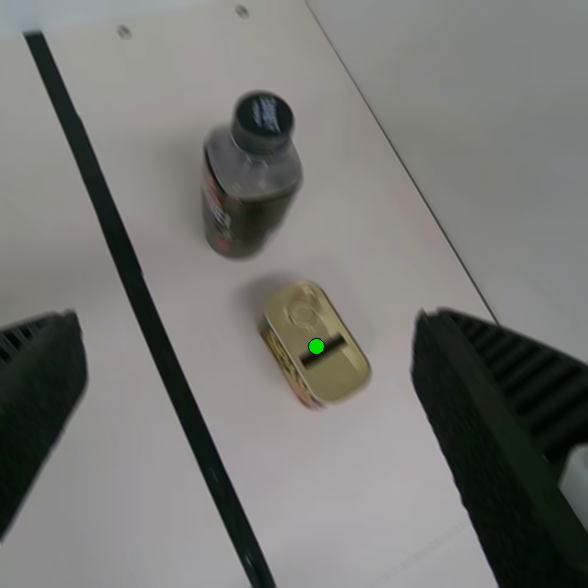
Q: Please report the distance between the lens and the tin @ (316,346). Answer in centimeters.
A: Around 38.9 cm
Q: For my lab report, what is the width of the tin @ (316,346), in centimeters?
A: Around 6.3 cm
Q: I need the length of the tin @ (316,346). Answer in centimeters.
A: Around 10.2 cm
